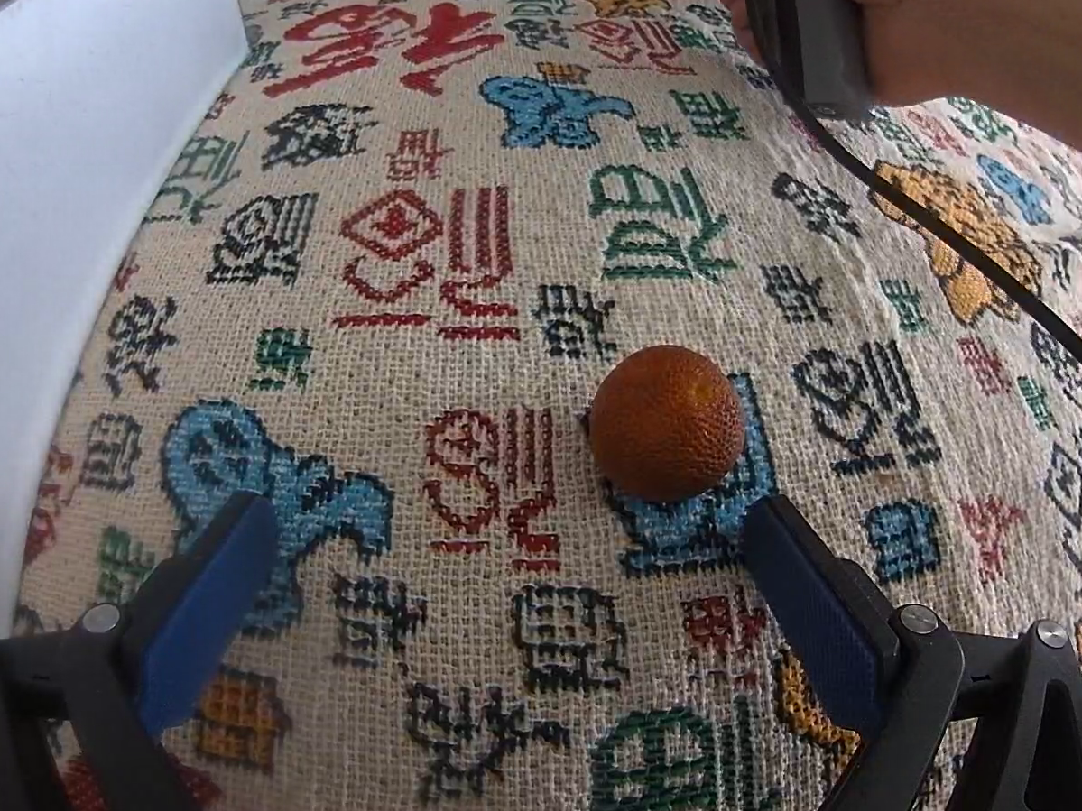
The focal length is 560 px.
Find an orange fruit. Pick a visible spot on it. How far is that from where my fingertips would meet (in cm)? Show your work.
Where the fingertips would meet: pixel (506, 486), depth ≈ 13.1 cm
Orange fruit: pixel (666, 423), depth ≈ 9.7 cm
Forward = object depth - fingertip depth = 9.7 - 13.1 = -3.4 cm
Right of the fingertips ≈ 2.9 cm
Down from the fingertips ≈ -2.0 cm
Total distance = √(forward² + right² + down²) = √((-3.4)² + 2.9² + (-2.0)²) = 4.9 cm
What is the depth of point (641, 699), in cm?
8.9
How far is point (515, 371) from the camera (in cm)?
13.4
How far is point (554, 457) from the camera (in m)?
0.121
